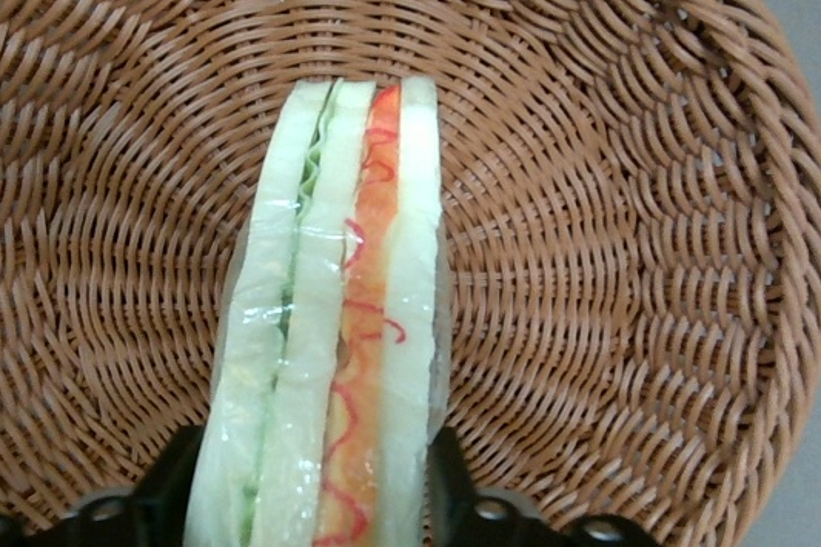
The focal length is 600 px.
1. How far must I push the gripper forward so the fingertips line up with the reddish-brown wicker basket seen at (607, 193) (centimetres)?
5.8
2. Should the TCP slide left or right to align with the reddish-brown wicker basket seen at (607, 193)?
right
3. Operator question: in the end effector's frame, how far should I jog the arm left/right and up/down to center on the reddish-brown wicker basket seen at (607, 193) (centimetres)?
right: 9.8, up: 6.8
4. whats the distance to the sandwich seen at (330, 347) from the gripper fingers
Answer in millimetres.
43
